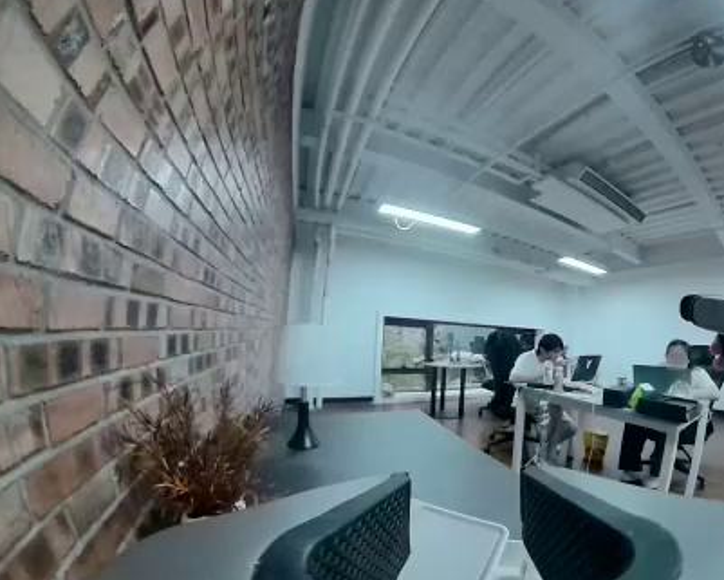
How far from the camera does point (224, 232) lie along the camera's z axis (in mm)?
936

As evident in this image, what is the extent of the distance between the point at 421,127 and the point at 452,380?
11.695 feet

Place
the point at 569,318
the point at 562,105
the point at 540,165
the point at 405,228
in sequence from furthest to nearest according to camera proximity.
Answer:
the point at 569,318 → the point at 405,228 → the point at 540,165 → the point at 562,105

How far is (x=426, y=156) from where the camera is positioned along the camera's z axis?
2528mm

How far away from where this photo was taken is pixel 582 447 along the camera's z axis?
168.0 cm

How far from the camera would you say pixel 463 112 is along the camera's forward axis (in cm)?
206.8

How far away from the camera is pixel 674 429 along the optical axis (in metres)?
0.571

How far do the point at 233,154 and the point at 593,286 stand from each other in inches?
215.23

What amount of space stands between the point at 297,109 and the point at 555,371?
8.181 ft

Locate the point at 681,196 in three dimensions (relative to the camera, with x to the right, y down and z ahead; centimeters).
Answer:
(346.3, -130.5, 169.3)

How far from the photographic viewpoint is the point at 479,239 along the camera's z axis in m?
3.951

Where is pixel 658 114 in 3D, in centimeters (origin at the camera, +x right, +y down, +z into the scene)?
(193.3, -141.5, 105.5)

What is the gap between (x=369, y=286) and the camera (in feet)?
13.532

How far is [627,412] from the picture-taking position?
813 millimetres

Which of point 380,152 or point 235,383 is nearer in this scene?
point 235,383

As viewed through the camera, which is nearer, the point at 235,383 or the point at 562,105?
the point at 235,383

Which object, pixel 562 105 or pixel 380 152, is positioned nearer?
pixel 562 105

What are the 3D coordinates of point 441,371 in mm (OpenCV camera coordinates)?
(1131, 1201, 3772)

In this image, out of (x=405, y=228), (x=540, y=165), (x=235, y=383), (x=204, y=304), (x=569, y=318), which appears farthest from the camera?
(x=569, y=318)

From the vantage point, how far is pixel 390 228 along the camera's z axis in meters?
3.726

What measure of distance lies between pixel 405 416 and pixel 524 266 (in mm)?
4047

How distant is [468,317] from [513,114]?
317.5 centimetres

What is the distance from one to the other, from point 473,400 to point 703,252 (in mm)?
4623
